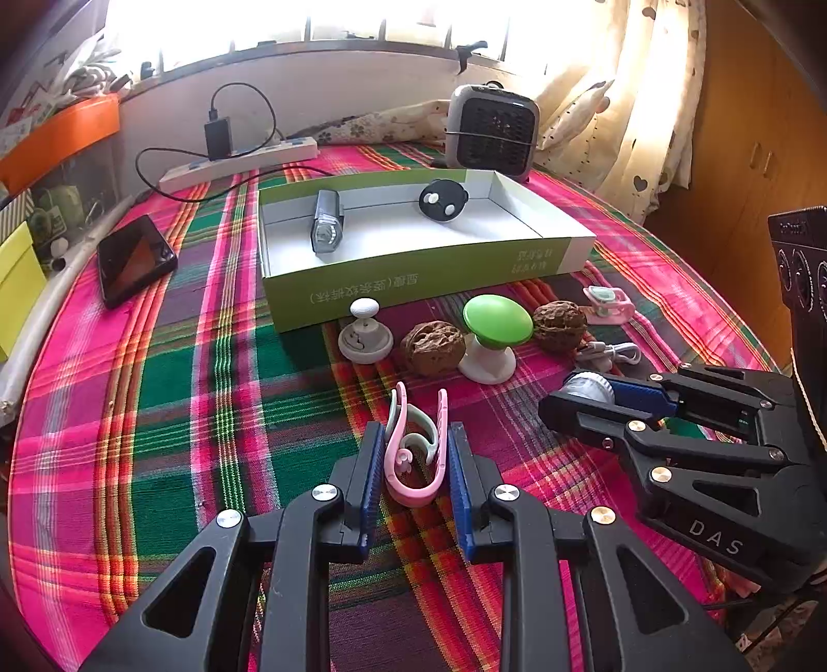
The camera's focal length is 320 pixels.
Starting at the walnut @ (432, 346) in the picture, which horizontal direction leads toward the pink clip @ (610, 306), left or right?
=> Right.
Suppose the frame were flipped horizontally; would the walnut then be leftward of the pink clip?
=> No.
